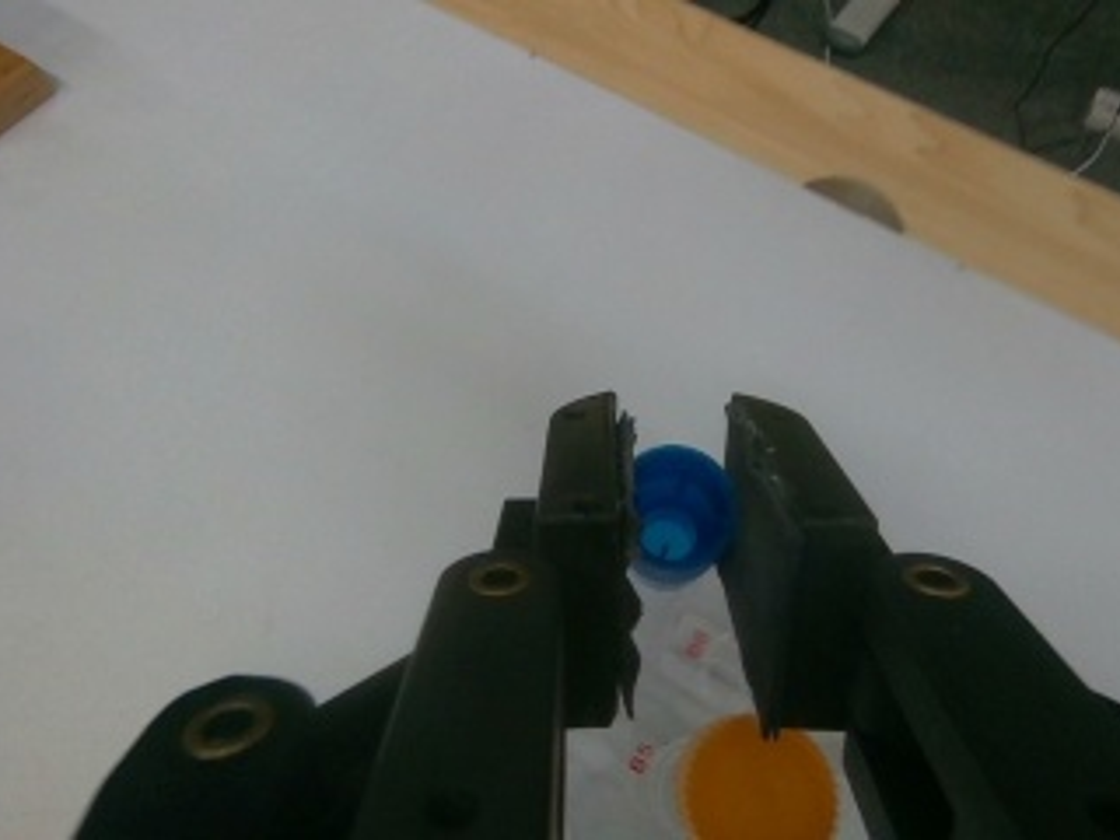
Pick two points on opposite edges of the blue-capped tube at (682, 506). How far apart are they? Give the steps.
Real size ≈ 1.5 cm
Opposite edges: (682, 446), (682, 575)
Apparent size = 575 - 446 = 129 px
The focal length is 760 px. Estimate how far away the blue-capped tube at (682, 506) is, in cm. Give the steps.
Distance from the camera = focal length · real size / apparent size = 760 · 1.5 / 129 = 8.8 cm
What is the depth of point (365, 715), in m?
0.07
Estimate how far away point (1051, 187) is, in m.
0.34
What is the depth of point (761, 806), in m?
0.10
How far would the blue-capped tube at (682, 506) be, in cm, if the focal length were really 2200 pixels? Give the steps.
Distance from the camera = focal length · real size / apparent size = 2200 · 1.5 / 129 = 25.6 cm
